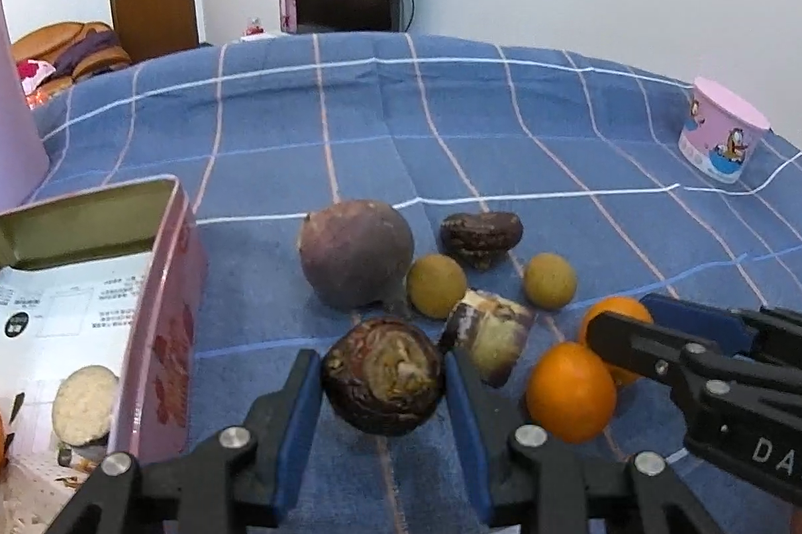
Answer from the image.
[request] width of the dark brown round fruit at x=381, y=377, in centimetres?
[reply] I'd put it at 3.5 centimetres.
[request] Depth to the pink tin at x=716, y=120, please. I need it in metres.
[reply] It's about 0.285 metres away.
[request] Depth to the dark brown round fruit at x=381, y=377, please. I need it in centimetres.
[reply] The camera is 10.9 centimetres from the dark brown round fruit at x=381, y=377.
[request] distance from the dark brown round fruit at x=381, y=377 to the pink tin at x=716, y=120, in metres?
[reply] Around 0.414 metres, point to point.
